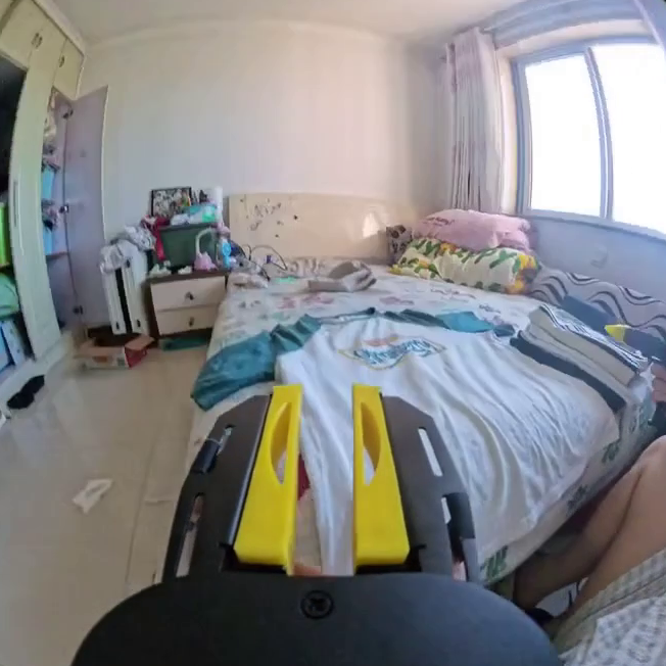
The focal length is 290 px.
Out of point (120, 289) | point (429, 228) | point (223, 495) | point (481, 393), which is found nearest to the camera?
point (223, 495)

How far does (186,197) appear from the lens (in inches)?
76.25

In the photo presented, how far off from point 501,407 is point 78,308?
2.792 m

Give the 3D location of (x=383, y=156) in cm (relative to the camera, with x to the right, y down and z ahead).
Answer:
(45.5, -160.8, 234.3)

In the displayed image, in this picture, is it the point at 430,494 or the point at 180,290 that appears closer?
the point at 430,494

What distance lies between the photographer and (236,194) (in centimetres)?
205.7

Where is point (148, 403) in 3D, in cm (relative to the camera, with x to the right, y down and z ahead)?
(-83.6, 29.4, 110.1)

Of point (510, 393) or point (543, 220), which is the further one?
point (543, 220)

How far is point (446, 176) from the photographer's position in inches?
92.29

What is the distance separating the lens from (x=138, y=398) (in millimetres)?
1141

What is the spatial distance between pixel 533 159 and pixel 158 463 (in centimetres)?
300.5

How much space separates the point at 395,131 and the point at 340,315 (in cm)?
245.5

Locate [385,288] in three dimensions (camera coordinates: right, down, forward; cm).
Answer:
(22.9, -19.7, 124.1)

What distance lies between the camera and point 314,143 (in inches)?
84.06

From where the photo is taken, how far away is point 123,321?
1.606 metres

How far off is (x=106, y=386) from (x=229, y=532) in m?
1.697

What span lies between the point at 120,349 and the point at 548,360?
1.900 m

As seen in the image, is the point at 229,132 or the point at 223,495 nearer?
the point at 223,495

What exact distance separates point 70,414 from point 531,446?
5.439ft

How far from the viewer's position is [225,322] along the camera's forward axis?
797 mm

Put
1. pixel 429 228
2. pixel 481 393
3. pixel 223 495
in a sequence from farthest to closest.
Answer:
pixel 429 228 > pixel 481 393 > pixel 223 495

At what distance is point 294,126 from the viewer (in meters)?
2.041

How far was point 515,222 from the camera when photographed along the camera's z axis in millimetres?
1646
